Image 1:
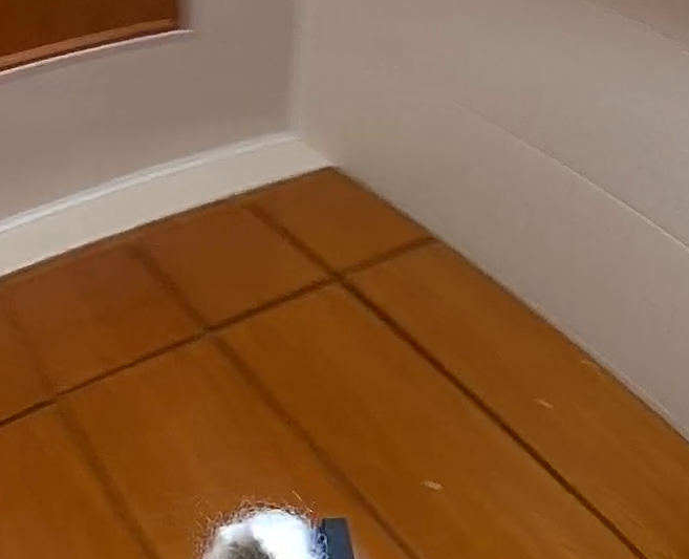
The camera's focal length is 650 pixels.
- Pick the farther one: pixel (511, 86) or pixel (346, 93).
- Pixel (346, 93)
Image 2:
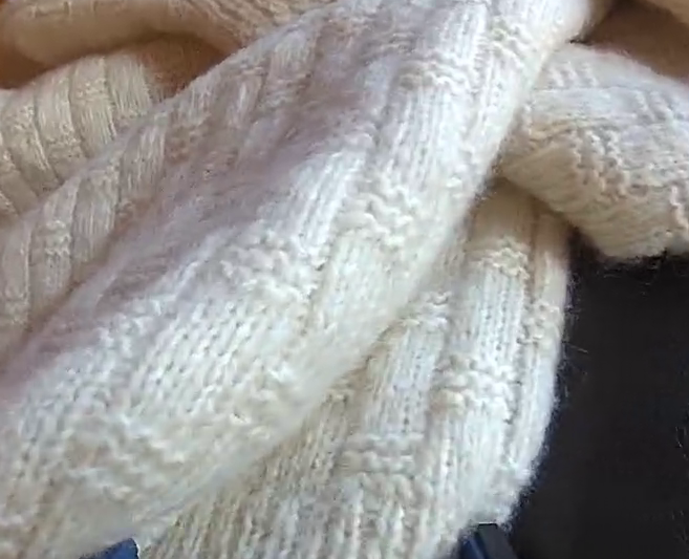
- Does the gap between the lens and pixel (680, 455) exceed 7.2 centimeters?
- Yep
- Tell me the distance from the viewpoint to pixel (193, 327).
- Roughly 11 centimeters
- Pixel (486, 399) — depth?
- Roughly 13 centimeters
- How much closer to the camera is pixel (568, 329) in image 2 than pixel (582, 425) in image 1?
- 123 centimeters
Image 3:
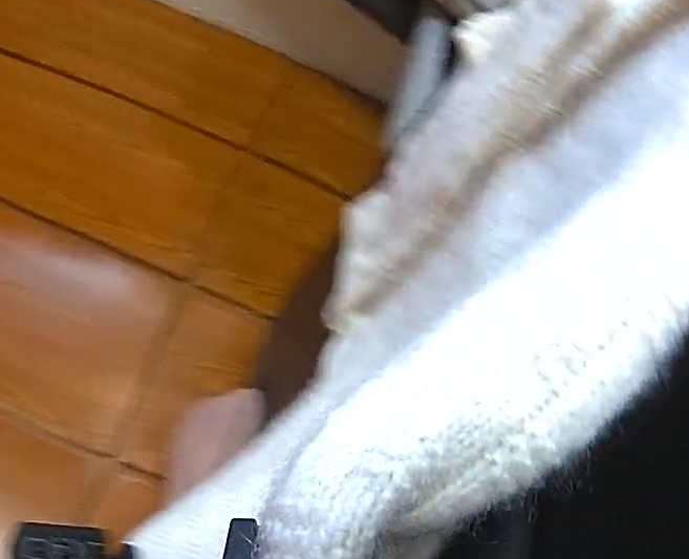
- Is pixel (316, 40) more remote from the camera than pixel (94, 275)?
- Yep
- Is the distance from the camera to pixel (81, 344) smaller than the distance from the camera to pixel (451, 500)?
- Nope
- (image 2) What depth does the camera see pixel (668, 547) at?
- Roughly 11 centimeters
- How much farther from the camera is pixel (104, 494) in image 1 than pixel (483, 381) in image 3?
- 99 centimeters
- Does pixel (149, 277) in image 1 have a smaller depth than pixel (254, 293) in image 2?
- Nope
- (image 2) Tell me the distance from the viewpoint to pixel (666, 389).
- Roughly 13 centimeters
